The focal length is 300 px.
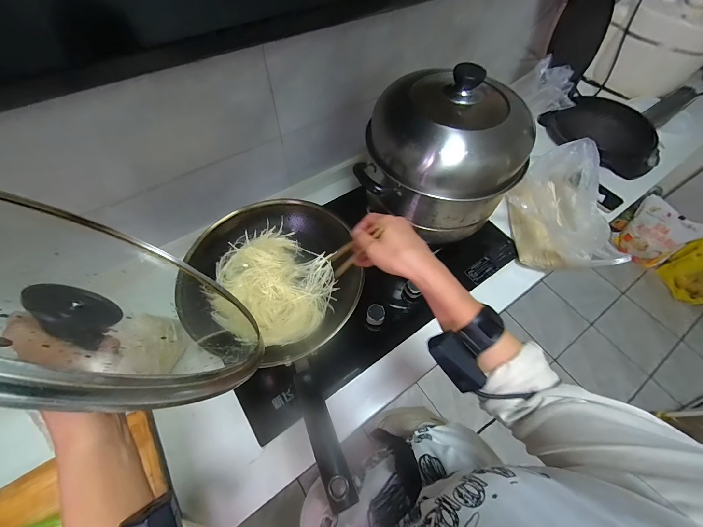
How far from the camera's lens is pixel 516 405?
324mm

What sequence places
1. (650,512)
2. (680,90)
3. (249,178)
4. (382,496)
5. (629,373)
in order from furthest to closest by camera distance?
1. (629,373)
2. (680,90)
3. (249,178)
4. (382,496)
5. (650,512)

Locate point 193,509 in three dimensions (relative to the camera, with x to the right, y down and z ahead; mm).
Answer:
(-253, 394, 474)

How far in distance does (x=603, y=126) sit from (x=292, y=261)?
47.11 inches

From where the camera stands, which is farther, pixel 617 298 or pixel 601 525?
pixel 617 298

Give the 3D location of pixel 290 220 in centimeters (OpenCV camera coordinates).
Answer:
(-12.7, -9.1, 62.1)

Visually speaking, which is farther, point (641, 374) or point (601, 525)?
point (641, 374)

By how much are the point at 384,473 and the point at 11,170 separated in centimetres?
69.0

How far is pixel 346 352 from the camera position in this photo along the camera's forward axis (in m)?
0.62

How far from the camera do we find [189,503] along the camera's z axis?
477mm

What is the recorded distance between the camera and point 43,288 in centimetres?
26.0

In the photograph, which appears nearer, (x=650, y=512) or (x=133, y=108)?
(x=650, y=512)

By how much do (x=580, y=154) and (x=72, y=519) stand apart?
105.5 cm

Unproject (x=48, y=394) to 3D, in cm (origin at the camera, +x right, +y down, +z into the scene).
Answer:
(-14.2, 6.1, 13.9)

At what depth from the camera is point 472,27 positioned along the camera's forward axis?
0.74 m

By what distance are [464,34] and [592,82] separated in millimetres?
831

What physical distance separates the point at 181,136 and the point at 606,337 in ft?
6.70

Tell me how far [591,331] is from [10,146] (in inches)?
85.17

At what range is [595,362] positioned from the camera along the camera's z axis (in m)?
1.52

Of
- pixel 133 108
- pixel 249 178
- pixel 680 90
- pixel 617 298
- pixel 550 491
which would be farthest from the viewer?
pixel 617 298

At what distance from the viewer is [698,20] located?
0.95 metres

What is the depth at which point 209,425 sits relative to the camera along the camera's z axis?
1.759 ft

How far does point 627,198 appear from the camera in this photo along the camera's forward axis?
882mm
